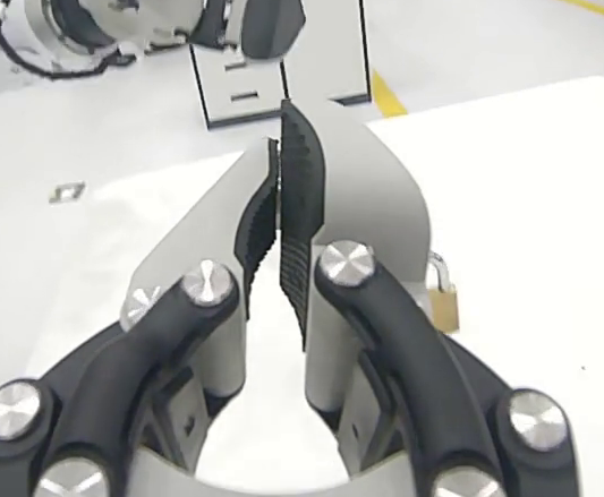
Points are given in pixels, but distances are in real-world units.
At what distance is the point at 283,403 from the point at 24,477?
1.021 ft

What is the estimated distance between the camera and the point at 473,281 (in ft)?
1.41

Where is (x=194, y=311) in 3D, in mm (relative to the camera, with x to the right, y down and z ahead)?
(-18, 11, 96)

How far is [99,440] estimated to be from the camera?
77 millimetres

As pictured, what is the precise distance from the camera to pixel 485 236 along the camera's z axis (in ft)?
1.53

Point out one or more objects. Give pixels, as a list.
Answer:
- lock (441,294)

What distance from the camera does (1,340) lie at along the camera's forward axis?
1.58 metres

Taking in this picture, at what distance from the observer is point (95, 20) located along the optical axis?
1.199ft

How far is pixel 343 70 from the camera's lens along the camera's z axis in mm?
2334

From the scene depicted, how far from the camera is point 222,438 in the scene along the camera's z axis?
1.191 feet

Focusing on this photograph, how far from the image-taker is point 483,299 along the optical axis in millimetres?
414

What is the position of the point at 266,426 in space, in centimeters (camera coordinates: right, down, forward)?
(-2.1, 10.9, 36.7)
